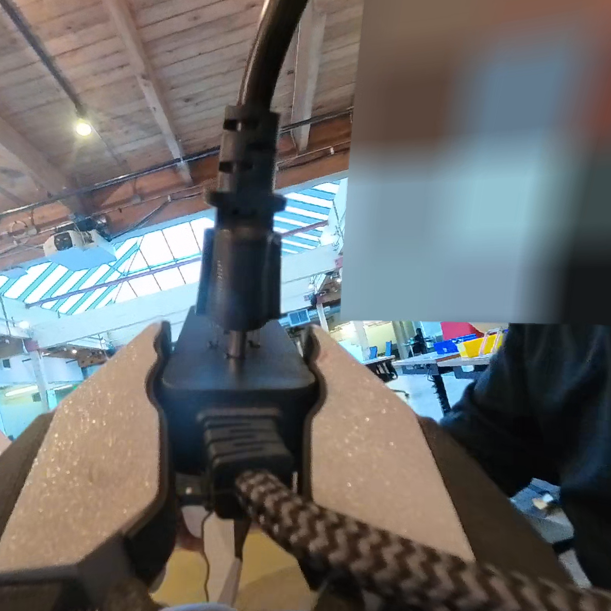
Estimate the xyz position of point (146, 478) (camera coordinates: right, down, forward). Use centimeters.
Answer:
(-3.0, 3.2, 6.9)

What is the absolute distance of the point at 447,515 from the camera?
0.07 metres

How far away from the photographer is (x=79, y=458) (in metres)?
0.07

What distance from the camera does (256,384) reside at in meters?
0.10

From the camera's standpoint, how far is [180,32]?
3.13 meters

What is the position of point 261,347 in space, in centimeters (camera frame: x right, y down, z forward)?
(-1.4, 1.3, 11.8)

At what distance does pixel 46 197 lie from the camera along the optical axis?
167.00 inches

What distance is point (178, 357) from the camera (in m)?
0.11

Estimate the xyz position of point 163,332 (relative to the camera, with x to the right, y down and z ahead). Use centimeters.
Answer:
(-4.3, 0.9, 11.9)

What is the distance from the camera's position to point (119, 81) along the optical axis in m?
3.33

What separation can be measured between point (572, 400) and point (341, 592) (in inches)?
14.19

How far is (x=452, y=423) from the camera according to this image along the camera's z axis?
47.9 centimetres

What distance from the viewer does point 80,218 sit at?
400.6cm
